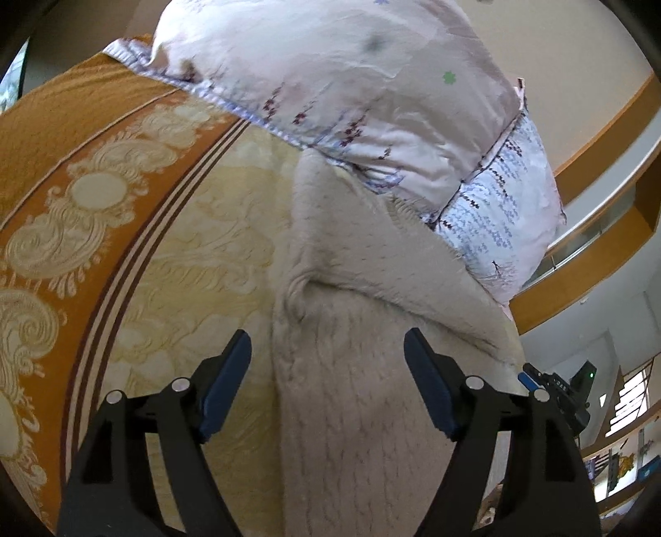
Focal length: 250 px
Question: What's the distance from my viewpoint to the spot at pixel 474,77?
Answer: ~9.6 inches

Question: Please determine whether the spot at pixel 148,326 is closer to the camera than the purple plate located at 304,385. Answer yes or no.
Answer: I can't see the purple plate here.

